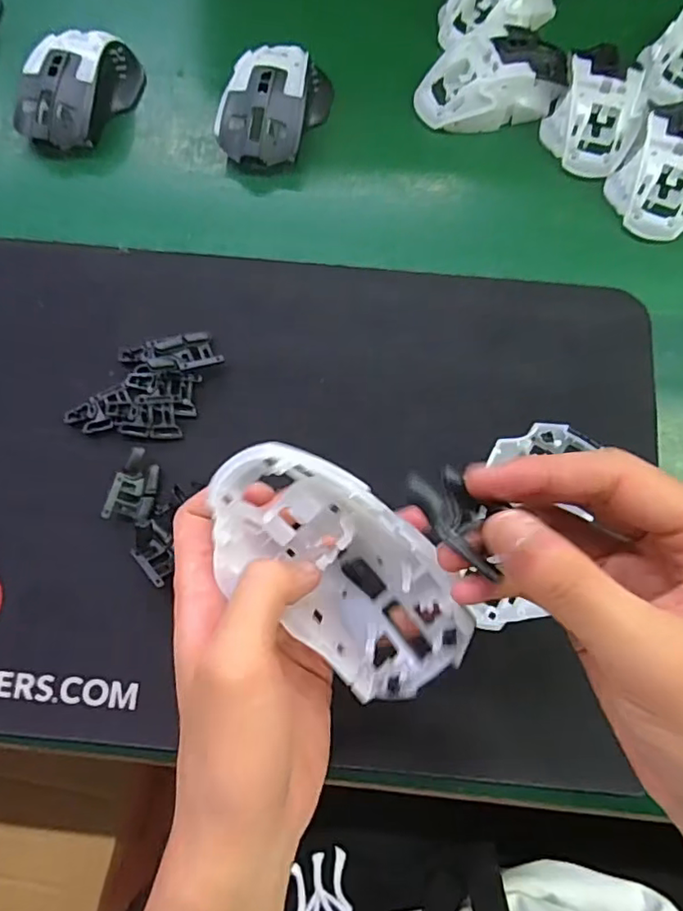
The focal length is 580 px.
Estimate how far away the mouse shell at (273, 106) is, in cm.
42.2
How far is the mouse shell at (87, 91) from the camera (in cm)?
42.7
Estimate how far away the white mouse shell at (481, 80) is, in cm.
43.0
